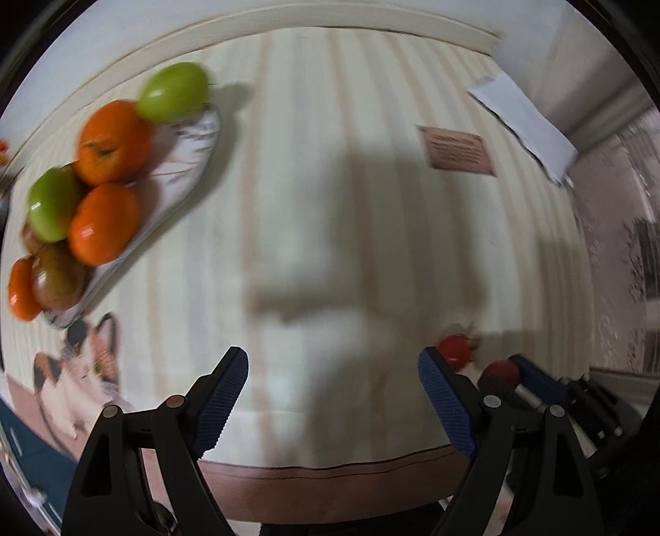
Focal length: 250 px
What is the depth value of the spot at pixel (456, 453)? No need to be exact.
157 millimetres
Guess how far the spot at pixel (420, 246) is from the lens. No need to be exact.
176 millimetres
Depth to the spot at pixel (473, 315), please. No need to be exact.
172 millimetres
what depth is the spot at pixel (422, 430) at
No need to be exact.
160 millimetres
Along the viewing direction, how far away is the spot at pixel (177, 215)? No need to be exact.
172 millimetres
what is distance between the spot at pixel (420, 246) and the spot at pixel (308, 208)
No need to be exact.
85 millimetres
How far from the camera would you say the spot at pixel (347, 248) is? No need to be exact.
174 millimetres
